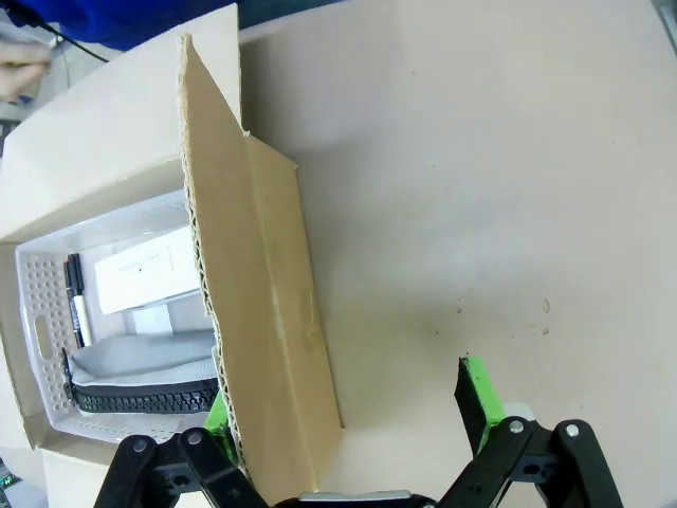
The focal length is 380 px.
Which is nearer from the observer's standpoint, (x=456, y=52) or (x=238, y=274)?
(x=238, y=274)

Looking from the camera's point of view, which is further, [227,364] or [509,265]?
[509,265]

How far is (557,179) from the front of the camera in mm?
282

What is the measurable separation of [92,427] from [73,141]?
0.302 m

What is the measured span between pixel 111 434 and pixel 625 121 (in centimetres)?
59.5

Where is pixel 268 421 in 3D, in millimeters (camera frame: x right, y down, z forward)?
(-30, 66, 148)

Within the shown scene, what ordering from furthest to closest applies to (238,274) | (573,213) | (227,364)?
(573,213)
(238,274)
(227,364)

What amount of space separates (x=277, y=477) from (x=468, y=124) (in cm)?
29.1

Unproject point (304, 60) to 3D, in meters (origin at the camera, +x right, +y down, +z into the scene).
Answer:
(-0.033, -0.189, 0.322)

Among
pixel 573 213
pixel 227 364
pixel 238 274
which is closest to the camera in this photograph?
pixel 227 364

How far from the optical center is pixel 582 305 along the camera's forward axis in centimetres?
28.2

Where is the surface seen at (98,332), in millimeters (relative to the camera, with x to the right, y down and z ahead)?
(-284, 82, 384)

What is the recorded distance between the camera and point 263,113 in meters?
0.332

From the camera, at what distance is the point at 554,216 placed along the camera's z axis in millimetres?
284

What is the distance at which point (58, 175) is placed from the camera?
0.275 metres

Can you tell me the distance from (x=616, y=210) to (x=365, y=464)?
327 mm

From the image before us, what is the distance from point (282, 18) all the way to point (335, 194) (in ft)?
0.631

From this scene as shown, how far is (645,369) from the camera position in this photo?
268 mm

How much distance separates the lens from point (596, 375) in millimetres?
280

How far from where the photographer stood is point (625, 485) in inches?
10.75

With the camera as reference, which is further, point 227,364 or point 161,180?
point 161,180

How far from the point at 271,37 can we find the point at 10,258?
1.258ft

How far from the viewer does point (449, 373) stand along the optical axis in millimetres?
310
